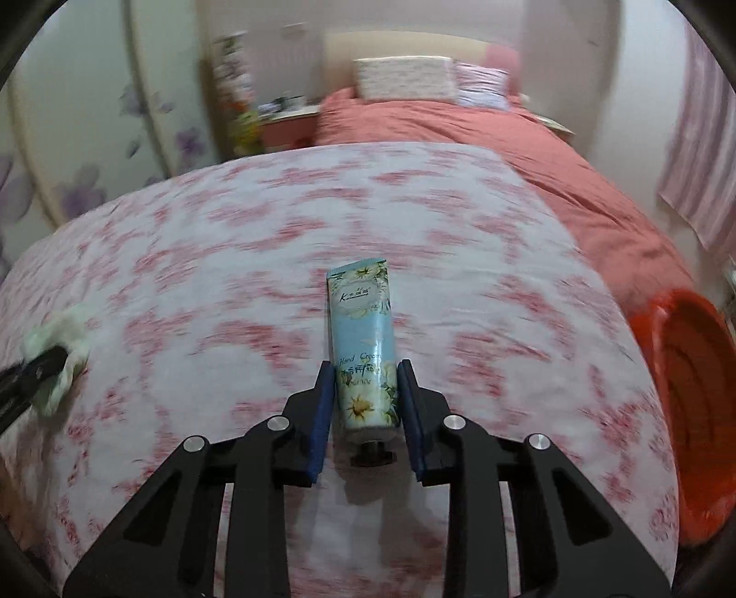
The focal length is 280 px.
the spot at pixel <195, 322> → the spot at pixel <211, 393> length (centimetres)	5.3
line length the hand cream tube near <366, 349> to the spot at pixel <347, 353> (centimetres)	0.8
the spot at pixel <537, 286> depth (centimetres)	17.0
